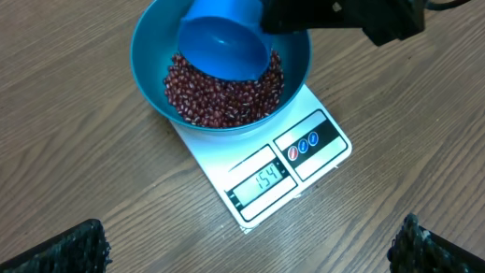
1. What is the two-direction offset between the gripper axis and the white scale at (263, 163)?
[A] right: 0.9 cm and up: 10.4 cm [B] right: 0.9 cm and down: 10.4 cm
B
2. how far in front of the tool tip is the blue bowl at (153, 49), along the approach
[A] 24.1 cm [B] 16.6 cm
A
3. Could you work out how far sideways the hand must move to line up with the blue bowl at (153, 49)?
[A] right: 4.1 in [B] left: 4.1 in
B
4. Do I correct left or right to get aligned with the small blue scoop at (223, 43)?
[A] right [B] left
B
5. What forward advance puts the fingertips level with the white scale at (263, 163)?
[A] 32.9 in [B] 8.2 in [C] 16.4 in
B
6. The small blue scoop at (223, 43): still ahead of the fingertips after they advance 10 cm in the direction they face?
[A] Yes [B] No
A
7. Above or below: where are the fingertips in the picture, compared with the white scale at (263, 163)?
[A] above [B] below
B
